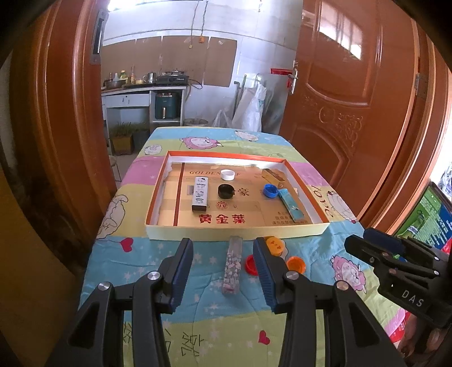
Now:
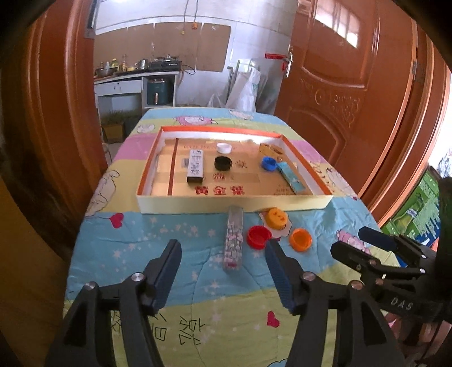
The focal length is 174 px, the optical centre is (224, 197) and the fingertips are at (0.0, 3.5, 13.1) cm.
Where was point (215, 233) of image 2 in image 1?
[216, 261]
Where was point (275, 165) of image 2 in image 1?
[275, 192]
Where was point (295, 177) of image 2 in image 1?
[294, 205]
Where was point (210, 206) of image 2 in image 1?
[212, 235]
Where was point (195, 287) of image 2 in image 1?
[196, 308]
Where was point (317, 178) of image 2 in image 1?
[316, 205]
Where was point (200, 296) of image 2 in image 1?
[201, 315]
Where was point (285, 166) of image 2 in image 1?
[286, 193]
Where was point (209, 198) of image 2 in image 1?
[212, 227]
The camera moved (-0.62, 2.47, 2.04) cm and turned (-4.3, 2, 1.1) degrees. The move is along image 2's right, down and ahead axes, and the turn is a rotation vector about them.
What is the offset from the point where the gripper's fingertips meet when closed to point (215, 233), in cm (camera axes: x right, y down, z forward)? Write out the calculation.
In image 1: (216, 261)
Lens distortion: too large to triangulate
Depth ≈ 20.9 cm
Right of the camera = (x − centre x) × depth ÷ focal length = (215 − 224) × 20.9 ÷ 174 = -1.1 cm
Down from the camera = (y − centre y) × depth ÷ focal length = (233 − 197) × 20.9 ÷ 174 = 4.3 cm
Offset = (right, down, depth) − fingertips = (-1.1, 4.3, 20.9) − (0.0, 3.5, 13.1) = (-1.1, 0.8, 7.8) cm
Between the fingers? no
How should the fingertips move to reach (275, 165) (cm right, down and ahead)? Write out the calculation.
In image 1: (275, 192)
Lens distortion: too large to triangulate
Depth ≈ 32.4 cm
Right of the camera ≈ 9.8 cm
Down from the camera ≈ -6.3 cm
Offset = (right, down, depth) − fingertips = (9.8, -6.3, 32.4) − (0.0, 3.5, 13.1) = (9.8, -9.8, 19.3) cm
Between the fingers? no
